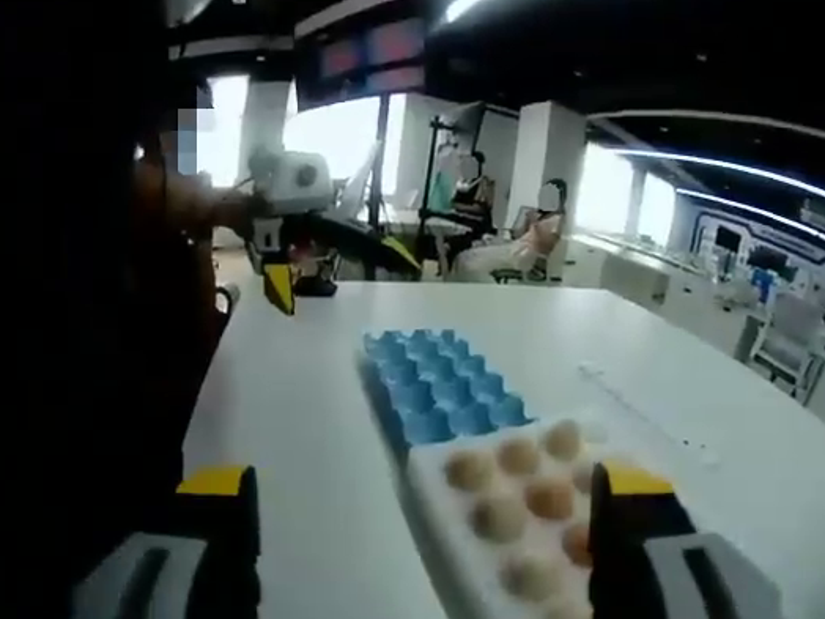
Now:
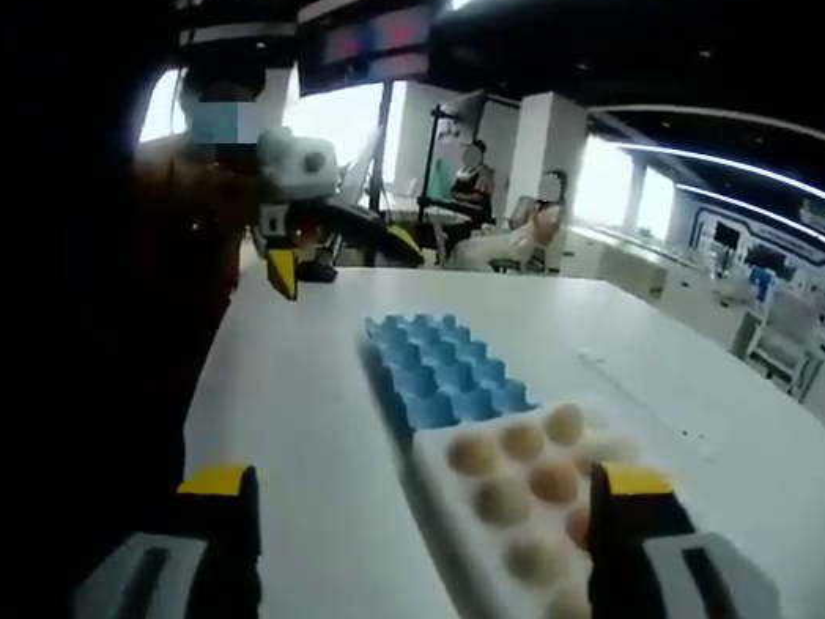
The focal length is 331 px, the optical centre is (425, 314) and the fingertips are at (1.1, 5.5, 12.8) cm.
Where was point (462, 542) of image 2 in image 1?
[457, 560]
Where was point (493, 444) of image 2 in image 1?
[489, 460]
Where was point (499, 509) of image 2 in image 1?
[495, 526]
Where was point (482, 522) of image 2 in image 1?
[478, 538]
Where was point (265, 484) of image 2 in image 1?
[264, 486]
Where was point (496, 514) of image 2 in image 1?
[492, 531]
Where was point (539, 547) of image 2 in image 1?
[534, 564]
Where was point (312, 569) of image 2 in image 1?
[310, 581]
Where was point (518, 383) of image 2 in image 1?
[517, 397]
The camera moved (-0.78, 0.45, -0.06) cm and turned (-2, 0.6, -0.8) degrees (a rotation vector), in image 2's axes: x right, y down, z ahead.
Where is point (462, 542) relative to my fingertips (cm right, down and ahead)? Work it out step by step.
Same point in image 1: (457, 560)
Lens distortion: too large to triangulate
Depth ≈ 18.1 cm
Right of the camera ≈ 2.5 cm
Down from the camera ≈ 15.2 cm
Offset = (right, down, depth) - fingertips = (2.5, 15.2, 18.1) - (1.1, 5.5, 12.8) = (1.4, 9.7, 5.3) cm
Between the fingers? no
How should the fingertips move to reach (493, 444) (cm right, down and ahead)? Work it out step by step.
Same point in image 1: (489, 460)
Lens distortion: small
Corrected for the turn = (489, 460) rotated by (2, -0.6, 0.8) degrees = (483, 447)
Parallax in x = 483 - 493 = -10 px
Pixels from centre = 483 - 425 = 58 px
Depth = (focal length · move right - pixels from centre · move ahead) / parallax = (331 · (-0.78) - 58 · (-0.06)) / (-10) = (-258.18 - (-3.48)) / (-10) = -254.7 / (-10) = 25.5 cm
Right of the camera ≈ 5.6 cm
Down from the camera ≈ 10.8 cm
Offset = (right, down, depth) - fingertips = (5.6, 10.8, 25.5) - (1.1, 5.5, 12.8) = (4.5, 5.3, 12.7) cm
Between the fingers? no
